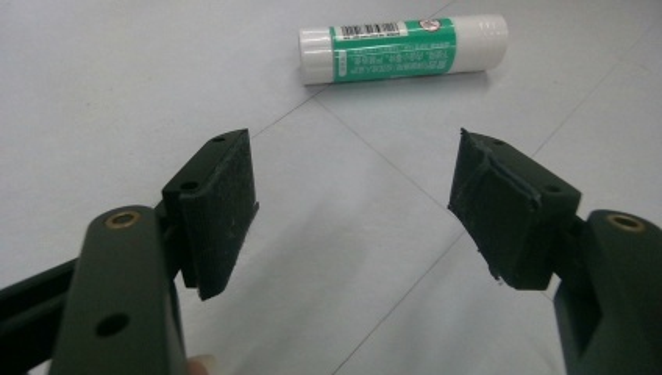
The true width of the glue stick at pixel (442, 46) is 2.3 centimetres.
